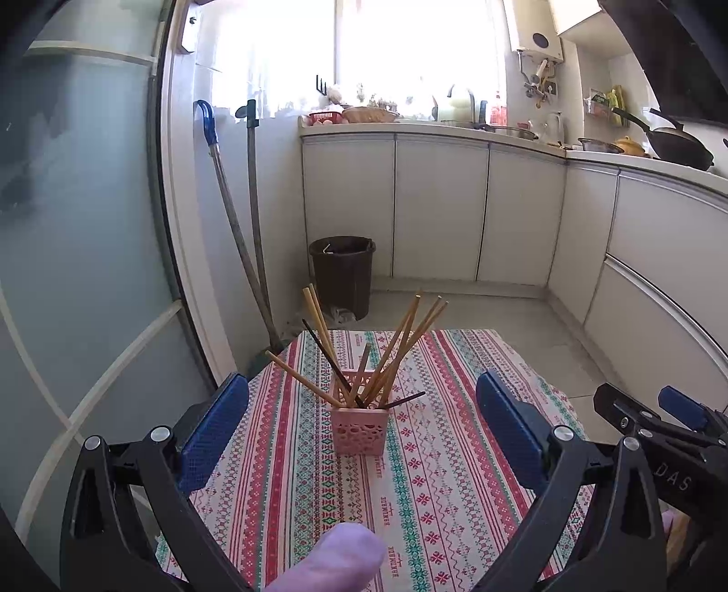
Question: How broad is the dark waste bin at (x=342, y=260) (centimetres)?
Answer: 22.3 centimetres

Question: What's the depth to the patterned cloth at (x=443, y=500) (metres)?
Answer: 0.276 metres

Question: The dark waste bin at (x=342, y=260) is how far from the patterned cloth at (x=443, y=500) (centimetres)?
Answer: 83.8 centimetres

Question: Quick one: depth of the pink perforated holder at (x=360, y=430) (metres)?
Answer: 0.318 metres

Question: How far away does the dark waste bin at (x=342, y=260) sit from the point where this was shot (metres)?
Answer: 0.996 metres

